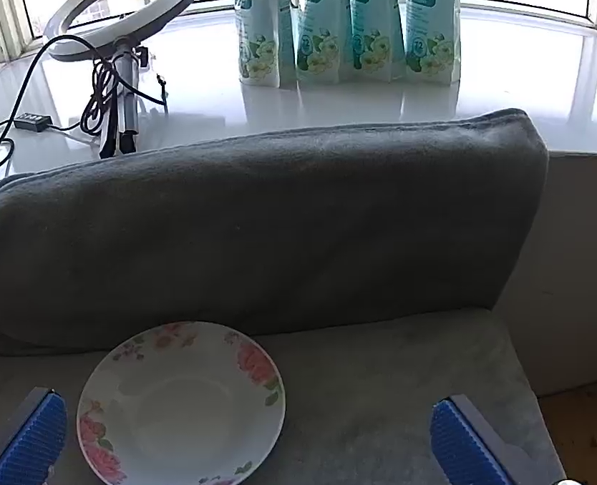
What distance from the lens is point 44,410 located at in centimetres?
8.7

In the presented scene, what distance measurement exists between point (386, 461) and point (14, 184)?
379mm

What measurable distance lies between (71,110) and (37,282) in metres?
0.24

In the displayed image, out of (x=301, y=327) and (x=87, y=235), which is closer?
(x=87, y=235)

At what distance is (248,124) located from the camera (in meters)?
0.38

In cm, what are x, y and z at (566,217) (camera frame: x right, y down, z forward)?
(27.0, -2.8, 38.4)

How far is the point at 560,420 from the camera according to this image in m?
0.57

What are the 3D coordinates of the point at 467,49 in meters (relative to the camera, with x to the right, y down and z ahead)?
(0.264, -0.296, 0.596)

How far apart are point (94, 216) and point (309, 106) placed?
223 millimetres

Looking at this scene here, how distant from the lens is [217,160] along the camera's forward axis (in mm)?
316

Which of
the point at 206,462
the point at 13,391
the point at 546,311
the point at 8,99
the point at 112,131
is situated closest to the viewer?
the point at 206,462

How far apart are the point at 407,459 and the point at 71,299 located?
1.053ft

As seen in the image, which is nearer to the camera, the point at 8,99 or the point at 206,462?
the point at 206,462

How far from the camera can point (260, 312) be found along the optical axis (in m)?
0.41

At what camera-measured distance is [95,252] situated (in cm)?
32.9

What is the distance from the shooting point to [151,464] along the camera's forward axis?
0.31 m

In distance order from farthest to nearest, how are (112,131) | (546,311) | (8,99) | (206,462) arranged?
(8,99), (546,311), (112,131), (206,462)

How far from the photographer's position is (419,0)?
1.375 feet

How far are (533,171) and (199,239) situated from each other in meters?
0.28

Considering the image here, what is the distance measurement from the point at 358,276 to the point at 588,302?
0.34 meters

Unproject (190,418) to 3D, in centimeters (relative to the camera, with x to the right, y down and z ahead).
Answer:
(-9.2, 15.3, 35.1)

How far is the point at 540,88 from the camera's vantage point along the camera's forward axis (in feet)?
1.54

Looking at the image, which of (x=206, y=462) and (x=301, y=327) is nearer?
(x=206, y=462)
